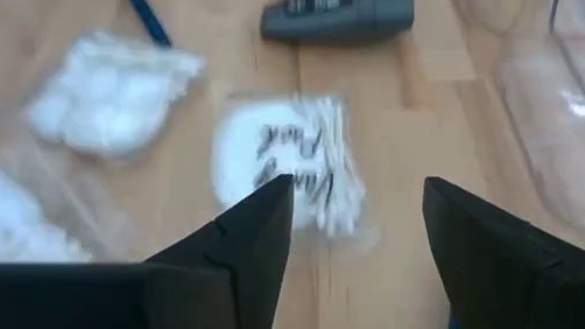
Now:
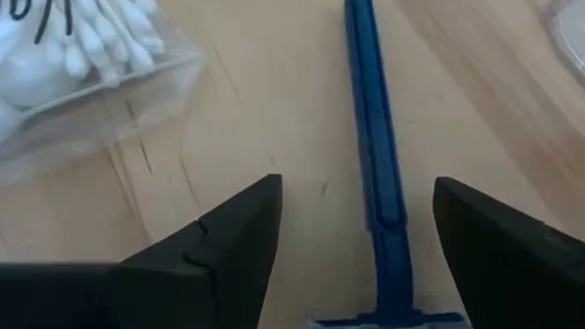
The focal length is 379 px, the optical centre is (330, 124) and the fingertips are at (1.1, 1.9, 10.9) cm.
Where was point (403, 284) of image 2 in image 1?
out of view
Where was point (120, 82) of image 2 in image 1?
[333, 235]
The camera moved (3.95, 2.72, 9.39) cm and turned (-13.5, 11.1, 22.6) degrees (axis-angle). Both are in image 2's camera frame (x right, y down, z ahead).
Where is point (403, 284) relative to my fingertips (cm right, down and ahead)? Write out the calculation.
Same point in image 1: out of view, so can't triangulate
Estimated depth ≈ 9.5 cm
Right of the camera = (x - centre x) * depth / focal length = (403 - 330) * 9.5 / 379 = 1.8 cm
Down from the camera = (y - centre y) * depth / focal length = (284 - 124) * 9.5 / 379 = 4.0 cm
From the fingertips = (right, down, depth) - fingertips = (1.8, 4.0, 9.5) - (1.1, 1.9, 10.9) = (0.7, 2.1, -1.4) cm
Between the fingers? maybe
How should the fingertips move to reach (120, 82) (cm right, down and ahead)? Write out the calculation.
Same point in image 1: (333, 235)
Lens distortion: small
With the camera's turn undone = (333, 235) rotated by (13.5, -11.1, -22.6) degrees = (286, 150)
Shift in x = 286 - 120 = 166 px
Pixels from centre = 286 - 330 = -44 px
Depth = (focal length * move right - pixels from centre * move ahead) / shift = (379 * 3.95 - (-44) * 9.39) / 166 = (1497.05 - (-413.16)) / 166 = 1910.21 / 166 = 11.5 cm
Right of the camera = (x - centre x) * depth / focal length = (120 - 330) * 11.5 / 379 = -6.4 cm
Down from the camera = (y - centre y) * depth / focal length = (82 - 124) * 11.5 / 379 = -1.3 cm
From the fingertips = (right, down, depth) - fingertips = (-6.4, -1.3, 11.5) - (1.1, 1.9, 10.9) = (-7.5, -3.2, 0.6) cm
Between the fingers? no
